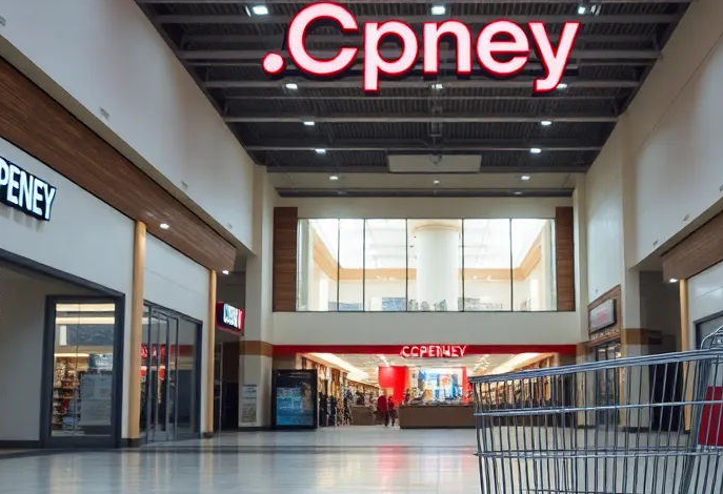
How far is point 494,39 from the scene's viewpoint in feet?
49.2

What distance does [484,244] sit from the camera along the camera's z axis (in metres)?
29.7

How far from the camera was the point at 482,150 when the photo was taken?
972 inches

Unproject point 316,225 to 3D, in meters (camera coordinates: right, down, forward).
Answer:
(-1.32, -0.64, 29.63)

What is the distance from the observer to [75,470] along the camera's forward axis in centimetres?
1090

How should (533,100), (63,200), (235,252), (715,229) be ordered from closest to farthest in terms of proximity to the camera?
1. (63,200)
2. (715,229)
3. (533,100)
4. (235,252)

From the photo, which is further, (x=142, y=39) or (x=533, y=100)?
(x=533, y=100)

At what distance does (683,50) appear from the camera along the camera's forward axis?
54.7 ft

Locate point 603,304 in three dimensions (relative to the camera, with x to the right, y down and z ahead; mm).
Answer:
(6073, 1440, 24248)

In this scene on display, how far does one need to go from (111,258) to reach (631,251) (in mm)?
11540

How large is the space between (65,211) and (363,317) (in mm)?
15905

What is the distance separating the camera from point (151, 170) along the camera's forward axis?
54.4 feet

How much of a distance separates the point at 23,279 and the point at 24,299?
311 millimetres

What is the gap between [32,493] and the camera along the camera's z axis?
801 cm

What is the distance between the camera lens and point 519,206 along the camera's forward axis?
29159 millimetres

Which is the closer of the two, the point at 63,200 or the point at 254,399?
the point at 63,200

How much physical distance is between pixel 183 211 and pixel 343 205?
392 inches

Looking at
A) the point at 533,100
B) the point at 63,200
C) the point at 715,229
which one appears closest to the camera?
the point at 63,200

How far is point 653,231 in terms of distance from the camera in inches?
775

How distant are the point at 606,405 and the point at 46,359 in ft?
47.0

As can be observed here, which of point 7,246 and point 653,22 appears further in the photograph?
point 653,22

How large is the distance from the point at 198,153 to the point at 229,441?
18.5ft

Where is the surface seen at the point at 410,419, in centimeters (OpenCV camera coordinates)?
(155, 540, 3058)
